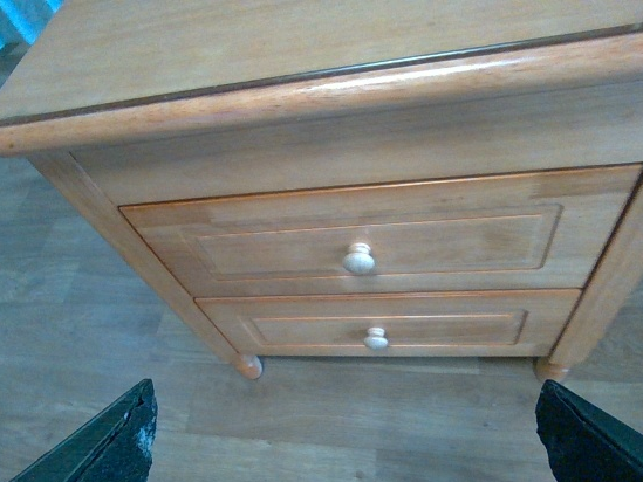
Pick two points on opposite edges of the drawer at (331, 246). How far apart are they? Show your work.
Physical size ≈ 36.6 cm
Opposite edges: (162, 260), (614, 225)
Apparent size = √((614 − 162)² + (260 − 225)²) = 453 px
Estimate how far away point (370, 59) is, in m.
0.244
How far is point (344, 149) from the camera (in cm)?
29.3
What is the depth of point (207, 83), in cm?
26.8
